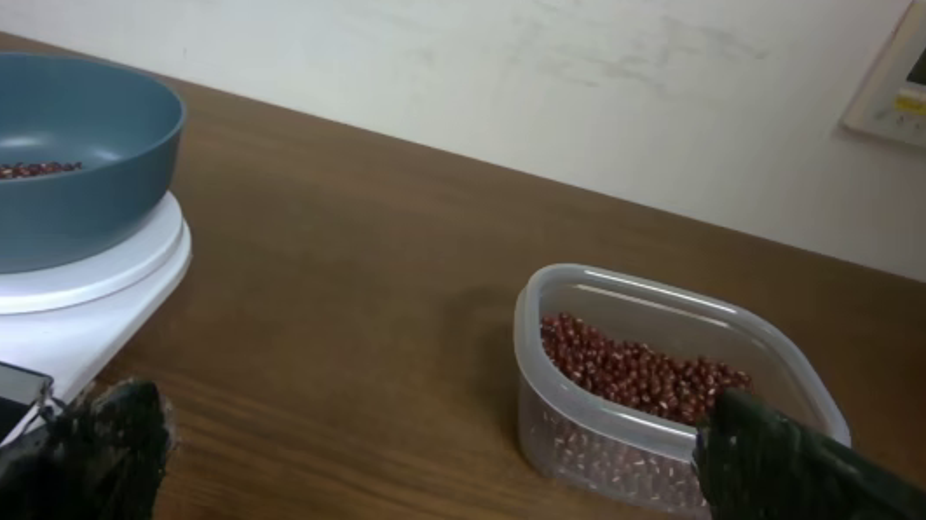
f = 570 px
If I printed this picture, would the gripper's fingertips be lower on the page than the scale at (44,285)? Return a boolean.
true
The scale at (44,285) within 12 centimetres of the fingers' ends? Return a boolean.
false
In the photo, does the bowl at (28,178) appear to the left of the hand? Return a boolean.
true
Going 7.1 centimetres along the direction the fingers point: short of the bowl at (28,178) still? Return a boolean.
true
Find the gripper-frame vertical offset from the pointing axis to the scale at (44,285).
8.2 centimetres down
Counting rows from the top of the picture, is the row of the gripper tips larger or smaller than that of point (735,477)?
smaller
